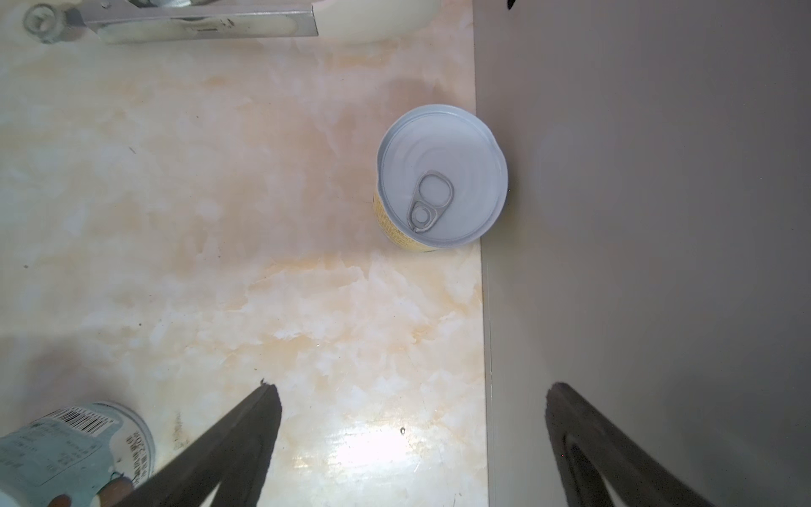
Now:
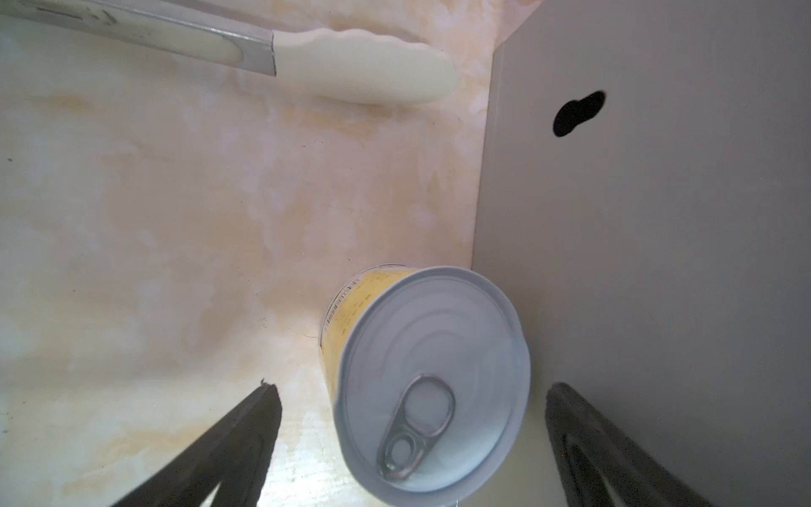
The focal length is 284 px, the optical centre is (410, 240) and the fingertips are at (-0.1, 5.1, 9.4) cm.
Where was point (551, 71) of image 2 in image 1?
out of view
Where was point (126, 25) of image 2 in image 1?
[238, 25]
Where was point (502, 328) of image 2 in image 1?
[481, 141]
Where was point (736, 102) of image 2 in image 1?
out of view
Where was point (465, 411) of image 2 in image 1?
[463, 195]
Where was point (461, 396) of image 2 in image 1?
[457, 186]
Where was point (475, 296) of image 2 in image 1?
[458, 122]
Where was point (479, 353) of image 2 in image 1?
[466, 158]
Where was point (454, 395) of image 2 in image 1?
[453, 185]
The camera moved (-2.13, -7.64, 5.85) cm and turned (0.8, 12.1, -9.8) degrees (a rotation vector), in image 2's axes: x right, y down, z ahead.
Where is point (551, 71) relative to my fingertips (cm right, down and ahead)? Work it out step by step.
Match in image 1: out of view, so can't triangulate
Depth by eye ≈ 14.0 cm
Right of the camera ≈ 7.0 cm
Down from the camera ≈ -7.8 cm
From the fingertips = (right, down, depth) - fingertips = (7.0, -7.8, 14.0) - (-0.1, 5.1, 9.4) = (7.1, -12.9, 4.6) cm
Between the fingers? no
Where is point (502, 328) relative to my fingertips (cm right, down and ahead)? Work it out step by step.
Match in image 1: (481, 141)
Lens distortion: small, but non-square pixels can throw off triangulation
Depth by eye ≈ 10.8 cm
Right of the camera ≈ 3.5 cm
Down from the camera ≈ 3.1 cm
From the fingertips = (right, down, depth) - fingertips = (3.5, 3.1, 10.8) - (-0.1, 5.1, 9.4) = (3.6, -2.0, 1.4) cm
Between the fingers? no
